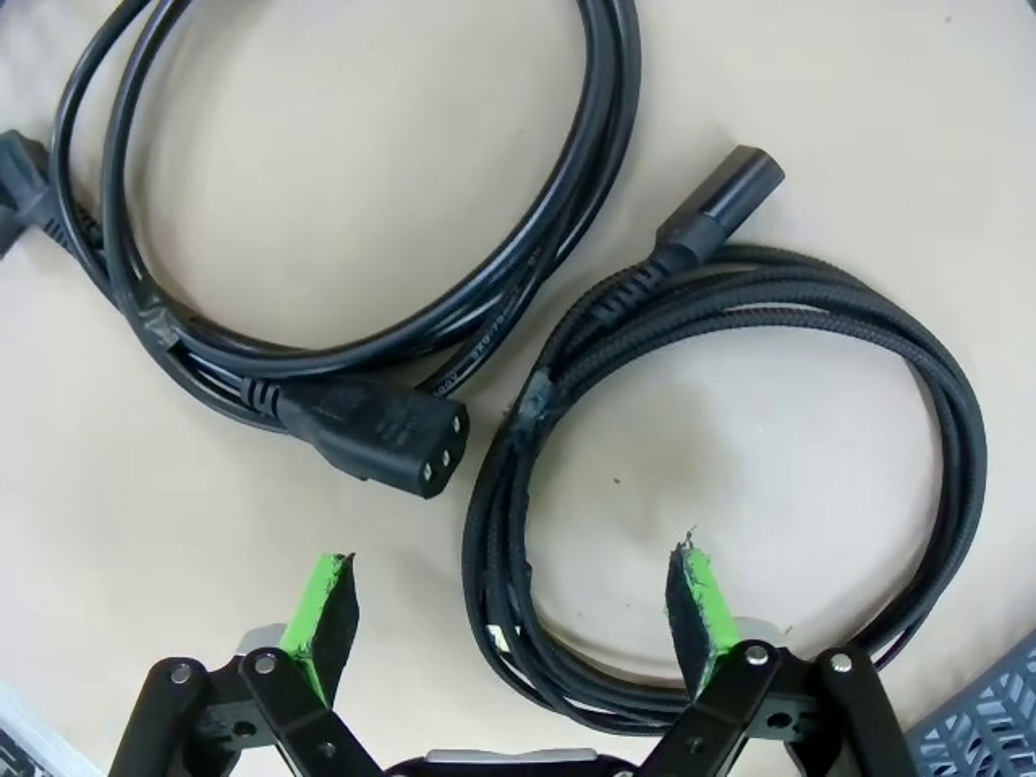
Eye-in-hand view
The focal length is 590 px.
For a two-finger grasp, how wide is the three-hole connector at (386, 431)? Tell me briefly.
Something like 0.021 metres.
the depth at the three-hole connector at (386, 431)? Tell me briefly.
0.126 metres or so.
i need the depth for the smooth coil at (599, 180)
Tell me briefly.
0.130 metres, roughly.
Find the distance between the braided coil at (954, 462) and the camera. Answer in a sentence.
Its depth is about 0.146 metres.
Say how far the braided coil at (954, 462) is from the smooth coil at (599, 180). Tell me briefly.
Just about 0.137 metres.
